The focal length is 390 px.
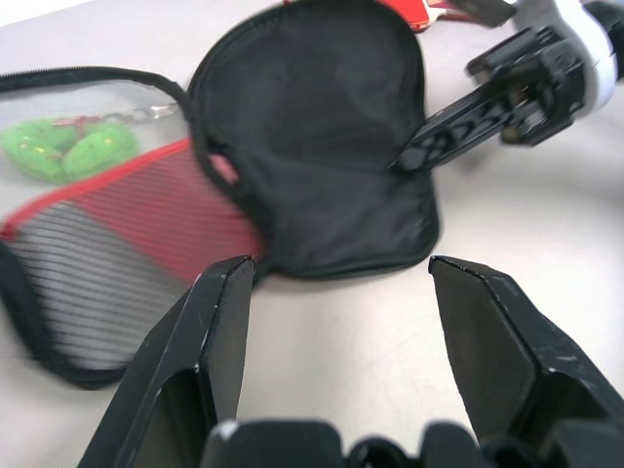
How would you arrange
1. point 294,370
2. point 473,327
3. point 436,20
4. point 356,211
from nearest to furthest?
point 473,327 → point 294,370 → point 356,211 → point 436,20

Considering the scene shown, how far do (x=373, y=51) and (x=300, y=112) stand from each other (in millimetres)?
82

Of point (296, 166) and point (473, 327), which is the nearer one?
point (473, 327)

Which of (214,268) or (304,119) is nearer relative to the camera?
(214,268)

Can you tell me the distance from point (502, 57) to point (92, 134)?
24.9cm

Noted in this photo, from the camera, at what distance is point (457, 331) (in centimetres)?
8.9

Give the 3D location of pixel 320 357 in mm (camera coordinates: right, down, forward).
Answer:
(4, 56, 176)

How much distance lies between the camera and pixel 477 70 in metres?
0.217

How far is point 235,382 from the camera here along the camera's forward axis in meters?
0.076

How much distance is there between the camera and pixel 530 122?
206 millimetres

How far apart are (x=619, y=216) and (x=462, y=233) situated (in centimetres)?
11.1

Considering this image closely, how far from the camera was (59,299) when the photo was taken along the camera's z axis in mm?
169

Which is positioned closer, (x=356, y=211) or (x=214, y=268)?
(x=214, y=268)

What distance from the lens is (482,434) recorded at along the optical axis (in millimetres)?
75

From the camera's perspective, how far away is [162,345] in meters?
0.064

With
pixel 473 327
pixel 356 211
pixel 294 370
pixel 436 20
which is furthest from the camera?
pixel 436 20

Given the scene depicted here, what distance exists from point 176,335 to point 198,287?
0.012 metres

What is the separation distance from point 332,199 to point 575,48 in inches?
5.54

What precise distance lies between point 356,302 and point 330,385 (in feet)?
0.146

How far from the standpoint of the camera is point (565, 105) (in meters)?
0.193

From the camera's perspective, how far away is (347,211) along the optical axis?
0.225m

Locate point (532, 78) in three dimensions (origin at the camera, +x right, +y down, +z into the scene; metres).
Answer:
(0.110, -0.079, 0.189)

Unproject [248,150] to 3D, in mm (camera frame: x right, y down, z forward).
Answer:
(-40, -53, 239)
